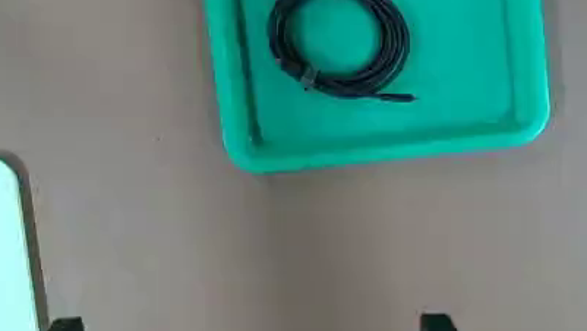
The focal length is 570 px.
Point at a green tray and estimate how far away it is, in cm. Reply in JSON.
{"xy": [508, 15], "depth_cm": 58.5}
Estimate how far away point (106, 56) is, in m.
0.64
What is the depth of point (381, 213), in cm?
61.8
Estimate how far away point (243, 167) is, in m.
0.60
